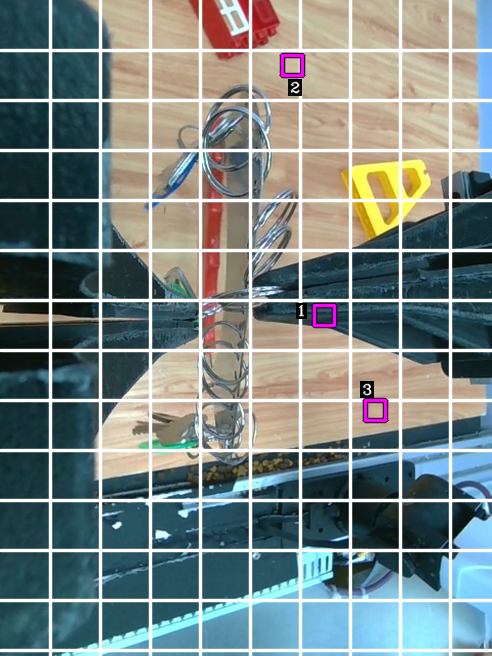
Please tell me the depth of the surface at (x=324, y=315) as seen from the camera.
approx. 12.8 centimetres
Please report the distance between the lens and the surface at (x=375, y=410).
approx. 53.9 centimetres
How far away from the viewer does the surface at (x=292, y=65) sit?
approx. 48.4 centimetres
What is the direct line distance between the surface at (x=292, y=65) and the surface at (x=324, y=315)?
approx. 45.8 centimetres
